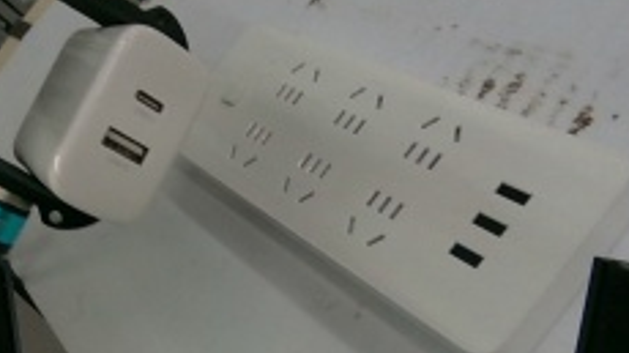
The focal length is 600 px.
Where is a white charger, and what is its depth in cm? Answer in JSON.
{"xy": [121, 94], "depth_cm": 14.3}
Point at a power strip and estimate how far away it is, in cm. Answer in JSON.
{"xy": [455, 201], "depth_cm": 22.5}
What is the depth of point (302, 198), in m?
0.266
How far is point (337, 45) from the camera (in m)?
0.334
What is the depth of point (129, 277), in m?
0.346
